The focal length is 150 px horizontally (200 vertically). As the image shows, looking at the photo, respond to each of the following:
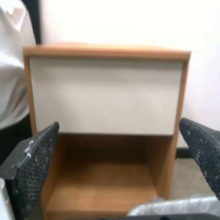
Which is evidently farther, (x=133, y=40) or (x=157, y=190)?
(x=133, y=40)

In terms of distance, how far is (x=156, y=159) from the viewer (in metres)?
0.545

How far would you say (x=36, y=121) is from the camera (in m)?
0.388

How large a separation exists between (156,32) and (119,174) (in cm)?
47.8

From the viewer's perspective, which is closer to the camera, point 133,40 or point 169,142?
point 169,142

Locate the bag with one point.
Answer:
(168, 205)

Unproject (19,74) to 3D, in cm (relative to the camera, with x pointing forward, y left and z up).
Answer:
(41.4, 25.5, 7.4)

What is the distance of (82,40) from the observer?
25.37 inches

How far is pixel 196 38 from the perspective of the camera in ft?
2.151

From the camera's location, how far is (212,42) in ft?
2.173

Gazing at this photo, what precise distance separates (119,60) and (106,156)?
421 millimetres

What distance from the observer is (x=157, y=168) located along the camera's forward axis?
53.9 cm

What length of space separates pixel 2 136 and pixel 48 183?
0.187 m

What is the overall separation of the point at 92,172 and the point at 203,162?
55.9 centimetres

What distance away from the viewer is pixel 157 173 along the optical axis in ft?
1.767

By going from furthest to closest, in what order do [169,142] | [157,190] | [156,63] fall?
[157,190], [169,142], [156,63]

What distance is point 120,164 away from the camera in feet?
2.134

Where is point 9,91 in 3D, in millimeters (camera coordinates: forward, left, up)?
(379, 262, 36)
